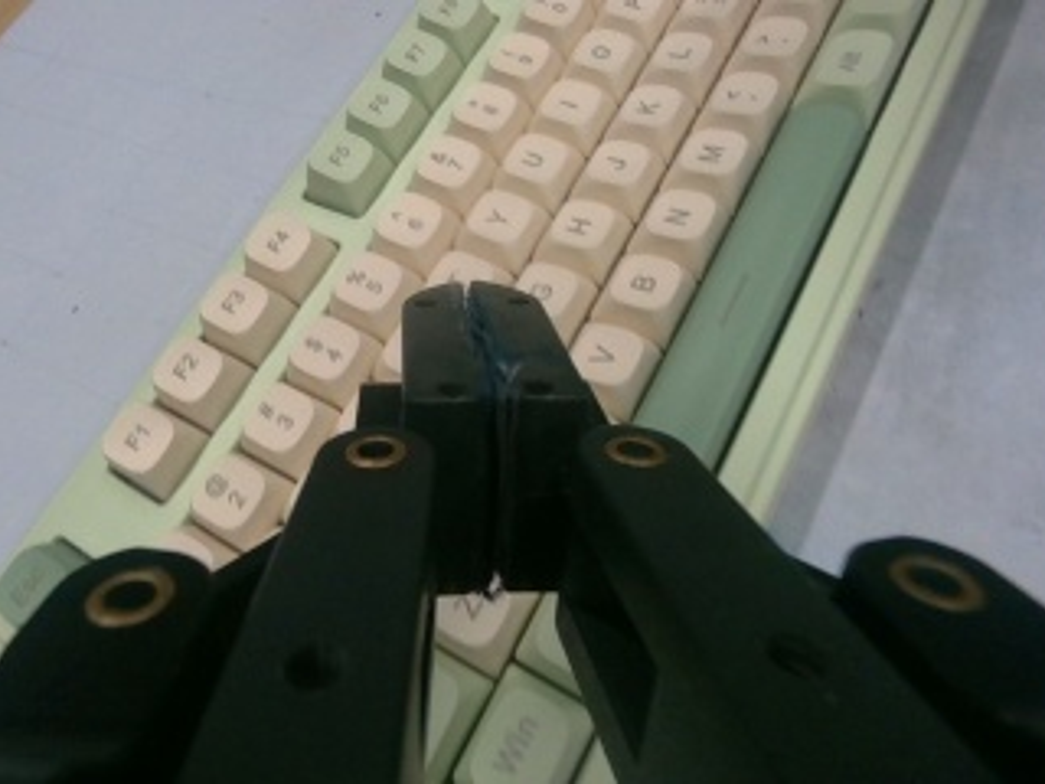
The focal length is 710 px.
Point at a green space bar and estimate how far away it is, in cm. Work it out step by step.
Location: (710, 370)
Edges: (719, 255), (795, 293)
Apparent size = √((795 − 719)² + (293 − 255)²) = 85 px
Actual size ≈ 1.7 cm
Depth = focal length × actual size ÷ apparent size = 710 × 1.7 ÷ 85 = 14.2 cm
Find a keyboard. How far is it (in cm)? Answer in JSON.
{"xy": [641, 158], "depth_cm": 16.4}
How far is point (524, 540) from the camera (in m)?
0.09
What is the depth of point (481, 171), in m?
0.17
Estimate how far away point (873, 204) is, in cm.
15.3
